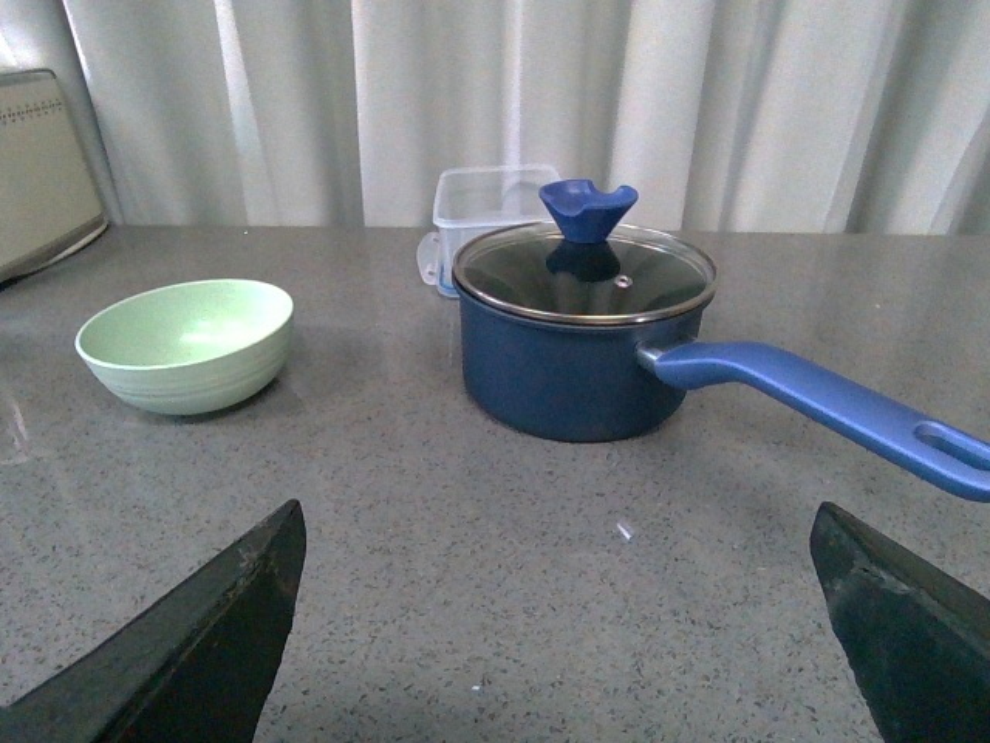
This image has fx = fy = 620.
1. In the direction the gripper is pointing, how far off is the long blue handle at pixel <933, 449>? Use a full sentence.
The approach depth from the fingertips to the long blue handle at pixel <933, 449> is about 111 millimetres.
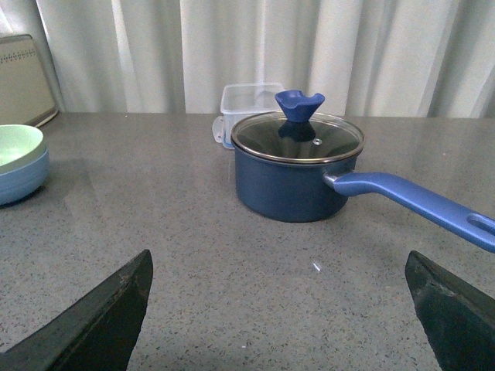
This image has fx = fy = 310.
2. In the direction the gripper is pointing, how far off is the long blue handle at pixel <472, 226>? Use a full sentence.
The approach depth from the fingertips to the long blue handle at pixel <472, 226> is about 108 millimetres.
